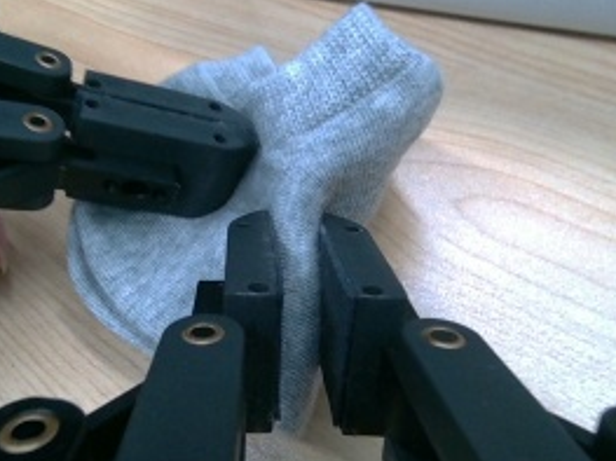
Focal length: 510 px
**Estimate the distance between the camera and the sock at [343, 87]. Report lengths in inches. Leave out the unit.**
3.6

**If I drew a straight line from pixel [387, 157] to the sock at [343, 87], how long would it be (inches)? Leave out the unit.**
0.6

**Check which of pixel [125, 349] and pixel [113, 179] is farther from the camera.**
pixel [125, 349]

